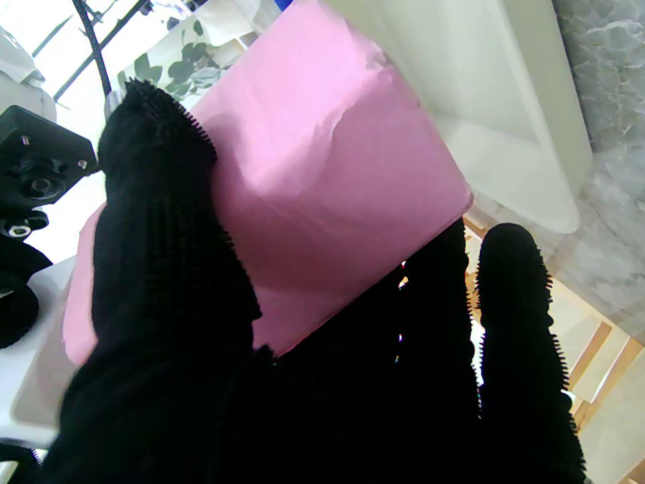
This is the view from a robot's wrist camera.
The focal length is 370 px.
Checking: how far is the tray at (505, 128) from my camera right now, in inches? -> 10.4 in
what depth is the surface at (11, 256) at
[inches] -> 7.7 in
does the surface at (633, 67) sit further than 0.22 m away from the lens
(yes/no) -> no
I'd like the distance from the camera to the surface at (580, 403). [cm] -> 34.9 cm
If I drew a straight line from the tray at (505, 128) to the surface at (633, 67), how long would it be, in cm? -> 11.8 cm
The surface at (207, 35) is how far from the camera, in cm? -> 103.5 cm
